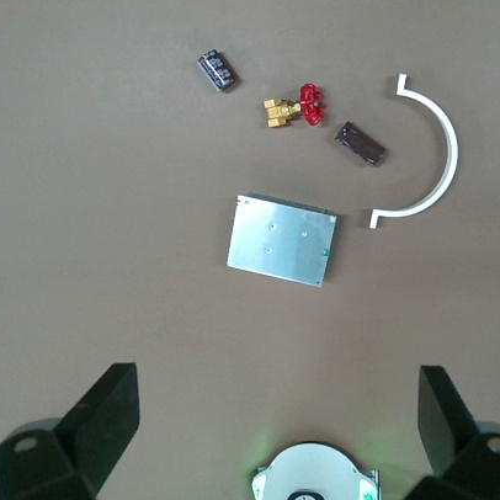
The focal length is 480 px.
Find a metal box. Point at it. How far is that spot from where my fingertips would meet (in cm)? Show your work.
Where the fingertips would meet: at (278, 391), depth ~ 16.4 cm
Metal box: at (281, 239), depth ~ 62.2 cm
Ahead = object depth - fingertip depth = 62.2 - 16.4 = 45.8 cm
Right of the fingertips ~ -2.4 cm
Down from the fingertips ~ -2.5 cm
Distance = sqrt(ahead**2 + right**2 + down**2) = sqrt(45.8**2 + (-2.4)**2 + (-2.5)**2) = 45.9 cm
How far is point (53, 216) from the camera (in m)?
0.688
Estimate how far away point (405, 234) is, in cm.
64.2
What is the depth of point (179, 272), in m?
0.686
